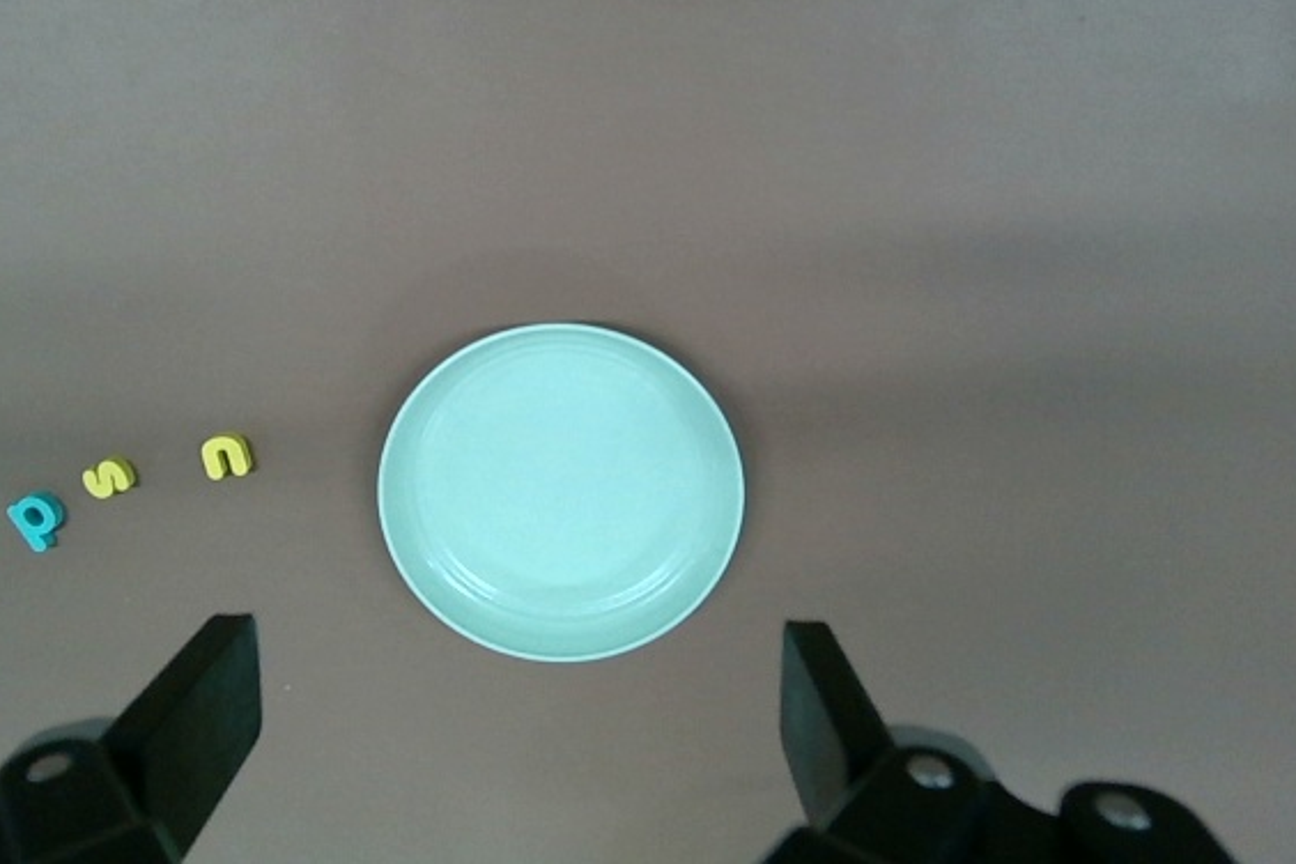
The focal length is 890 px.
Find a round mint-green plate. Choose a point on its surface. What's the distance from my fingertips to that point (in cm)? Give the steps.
Where the fingertips would meet: pixel (528, 639), depth ≈ 16.4 cm
Round mint-green plate: pixel (564, 479), depth ≈ 50.0 cm
Forward = object depth − fingertip depth = 50.0 − 16.4 = 33.6 cm
Right of the fingertips ≈ -0.2 cm
Down from the fingertips ≈ 3.2 cm
Distance = √(forward² + right² + down²) = √(33.6² + (-0.2)² + 3.2²) = 33.8 cm
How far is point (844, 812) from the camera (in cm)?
9.9
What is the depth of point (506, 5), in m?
0.450
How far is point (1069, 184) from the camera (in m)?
0.467
